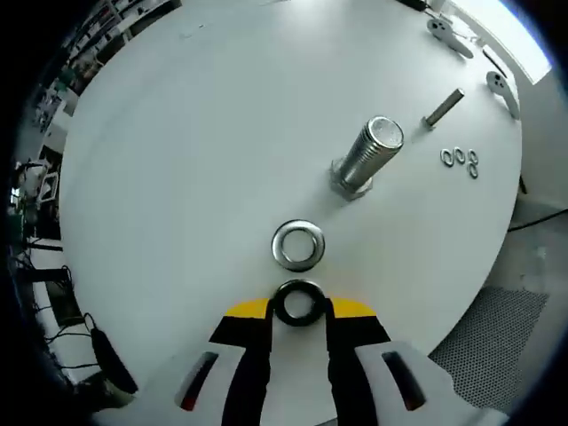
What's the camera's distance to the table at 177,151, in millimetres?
141

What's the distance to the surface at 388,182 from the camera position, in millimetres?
135

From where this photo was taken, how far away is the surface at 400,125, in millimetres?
141

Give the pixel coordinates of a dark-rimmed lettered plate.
no dark-rimmed lettered plate visible

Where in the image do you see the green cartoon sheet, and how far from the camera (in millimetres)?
not visible

